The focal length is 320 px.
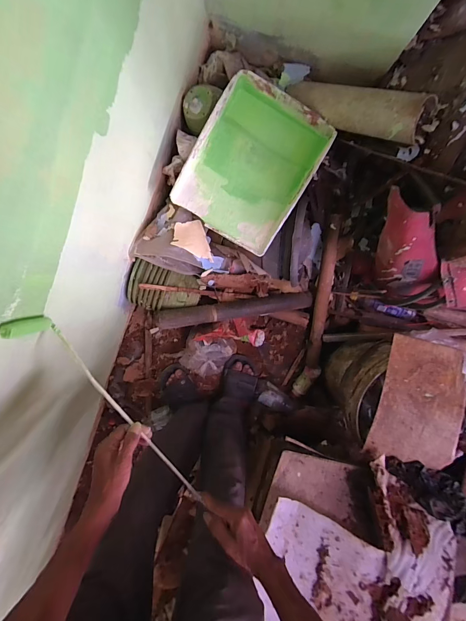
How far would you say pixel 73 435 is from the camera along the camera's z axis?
94.8cm

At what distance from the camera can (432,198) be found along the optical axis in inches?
30.07

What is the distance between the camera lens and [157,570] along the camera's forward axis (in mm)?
1071

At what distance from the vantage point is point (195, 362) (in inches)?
40.14

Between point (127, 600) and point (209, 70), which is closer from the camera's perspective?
point (127, 600)

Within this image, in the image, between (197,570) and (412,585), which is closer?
(197,570)

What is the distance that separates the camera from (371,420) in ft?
2.531

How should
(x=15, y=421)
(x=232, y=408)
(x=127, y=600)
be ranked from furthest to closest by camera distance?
(x=232, y=408), (x=15, y=421), (x=127, y=600)

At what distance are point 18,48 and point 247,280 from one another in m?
0.684

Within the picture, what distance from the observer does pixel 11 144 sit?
0.354 meters

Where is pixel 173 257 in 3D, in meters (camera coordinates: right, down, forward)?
(-0.163, -0.145, 0.866)

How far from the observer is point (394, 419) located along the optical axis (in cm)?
75.2

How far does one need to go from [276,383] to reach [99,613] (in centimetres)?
77.8

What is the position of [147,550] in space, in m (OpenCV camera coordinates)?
(-0.150, 0.421, 0.556)

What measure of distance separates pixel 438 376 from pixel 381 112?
0.607m

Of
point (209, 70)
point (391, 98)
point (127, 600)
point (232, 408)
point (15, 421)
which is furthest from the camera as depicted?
point (232, 408)

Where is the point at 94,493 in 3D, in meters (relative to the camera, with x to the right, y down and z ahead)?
(-0.201, 0.266, 0.460)

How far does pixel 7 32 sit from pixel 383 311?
41.39 inches

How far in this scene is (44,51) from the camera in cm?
35.3

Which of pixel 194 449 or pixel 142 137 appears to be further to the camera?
pixel 194 449

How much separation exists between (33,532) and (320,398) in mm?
955

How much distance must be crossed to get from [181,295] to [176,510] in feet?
2.607

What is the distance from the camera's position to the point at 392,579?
2.247 ft
